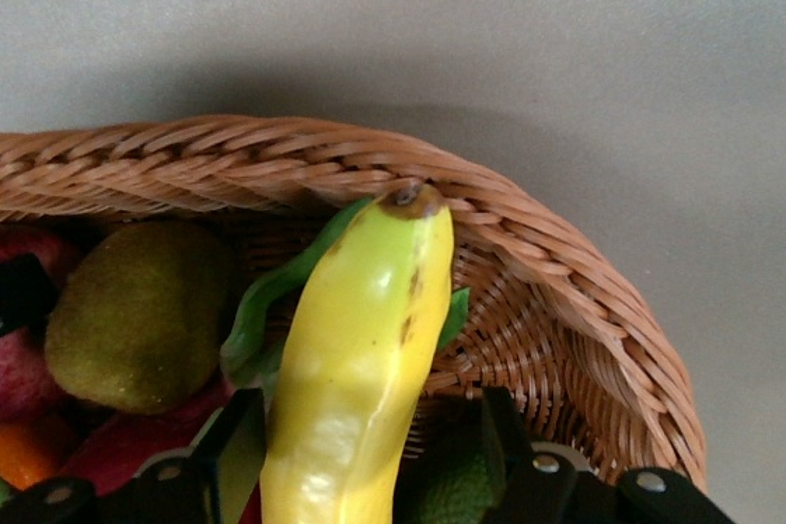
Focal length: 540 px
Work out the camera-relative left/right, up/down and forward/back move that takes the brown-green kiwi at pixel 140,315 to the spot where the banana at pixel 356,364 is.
right 7.2 cm, down 0.3 cm, back 4.3 cm

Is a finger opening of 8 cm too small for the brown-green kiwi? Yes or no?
no

